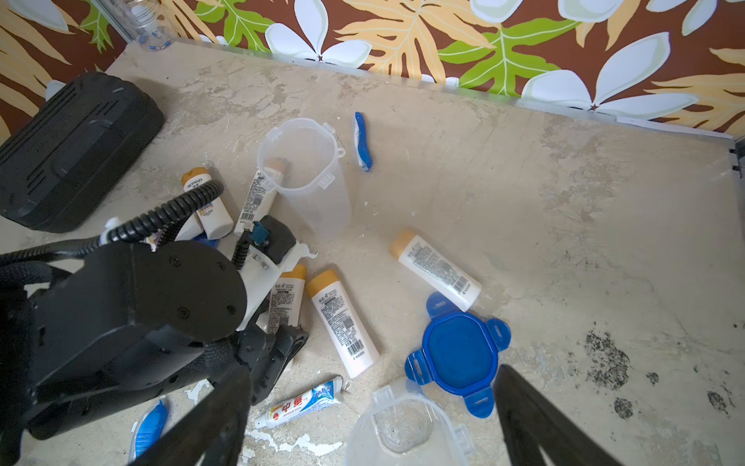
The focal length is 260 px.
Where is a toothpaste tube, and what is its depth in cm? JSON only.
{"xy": [302, 402], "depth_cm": 29.1}
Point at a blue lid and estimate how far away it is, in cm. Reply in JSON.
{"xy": [458, 354], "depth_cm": 30.6}
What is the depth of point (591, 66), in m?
0.390
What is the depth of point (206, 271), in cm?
15.2
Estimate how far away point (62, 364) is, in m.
0.110
